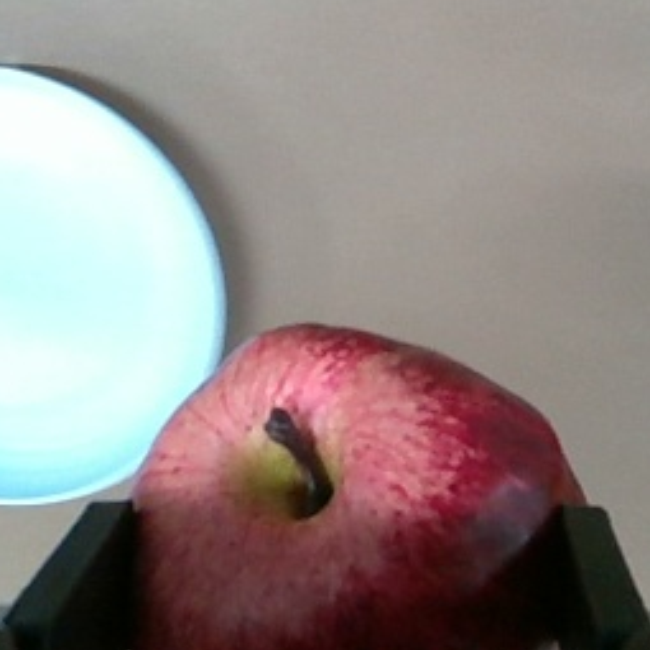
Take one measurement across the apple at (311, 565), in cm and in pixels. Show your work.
Physical size ≈ 5.9 cm
Endpoints: (139, 542), (548, 598)
Size in the image = √((548 − 139)² + (598 − 542)²) = 413 px
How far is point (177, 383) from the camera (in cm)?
44.2
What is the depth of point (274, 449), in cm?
14.3
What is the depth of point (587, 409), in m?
0.46
